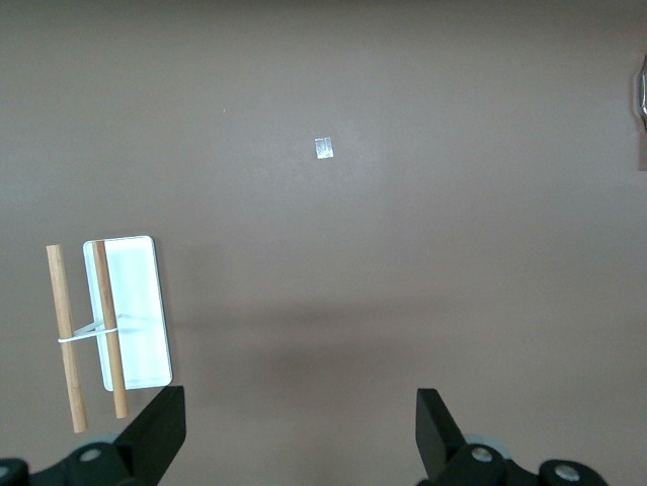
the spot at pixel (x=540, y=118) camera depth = 59.9 cm
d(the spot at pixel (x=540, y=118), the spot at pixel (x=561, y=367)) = 40.0 cm
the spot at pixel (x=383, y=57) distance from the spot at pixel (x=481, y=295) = 39.9 cm
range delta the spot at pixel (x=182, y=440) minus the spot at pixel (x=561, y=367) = -47.9 cm
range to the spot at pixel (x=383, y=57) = 59.1 cm
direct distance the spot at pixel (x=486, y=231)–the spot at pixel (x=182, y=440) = 56.4 cm
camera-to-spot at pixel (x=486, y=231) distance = 61.3 cm
